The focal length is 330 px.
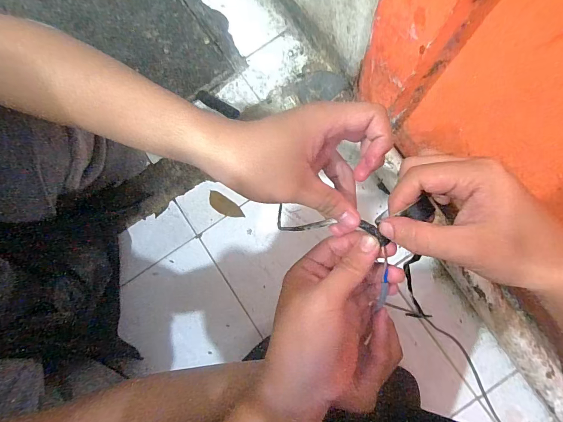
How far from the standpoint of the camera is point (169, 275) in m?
0.709

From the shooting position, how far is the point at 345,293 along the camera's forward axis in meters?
0.233

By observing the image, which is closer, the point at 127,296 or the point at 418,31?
the point at 418,31

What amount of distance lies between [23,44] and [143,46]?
1.948ft

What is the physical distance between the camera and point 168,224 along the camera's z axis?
722mm

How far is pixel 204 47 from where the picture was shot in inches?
30.68

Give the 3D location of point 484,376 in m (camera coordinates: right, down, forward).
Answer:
(0.382, 0.313, 0.633)

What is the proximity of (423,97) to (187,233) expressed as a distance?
0.526 m

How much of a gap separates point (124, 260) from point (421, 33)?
669 mm

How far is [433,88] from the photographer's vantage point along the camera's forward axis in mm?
496

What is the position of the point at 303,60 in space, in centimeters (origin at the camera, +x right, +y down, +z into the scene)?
(4.9, -34.7, 76.1)

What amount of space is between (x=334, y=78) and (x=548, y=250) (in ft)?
1.819

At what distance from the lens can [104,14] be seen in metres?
0.788

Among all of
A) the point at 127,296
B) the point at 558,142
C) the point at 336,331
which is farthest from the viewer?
the point at 127,296

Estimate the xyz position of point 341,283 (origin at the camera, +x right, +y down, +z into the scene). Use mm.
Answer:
(42, 51, 235)

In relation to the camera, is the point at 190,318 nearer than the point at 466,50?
No

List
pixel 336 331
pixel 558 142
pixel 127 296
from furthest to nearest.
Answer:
pixel 127 296 → pixel 558 142 → pixel 336 331

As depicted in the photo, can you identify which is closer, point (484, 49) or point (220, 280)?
point (484, 49)

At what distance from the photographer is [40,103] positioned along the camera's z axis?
0.269 metres

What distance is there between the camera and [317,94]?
70.2 cm

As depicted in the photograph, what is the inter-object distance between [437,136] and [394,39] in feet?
0.667

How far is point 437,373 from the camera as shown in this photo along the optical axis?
0.641m

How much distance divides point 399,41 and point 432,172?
0.896 ft
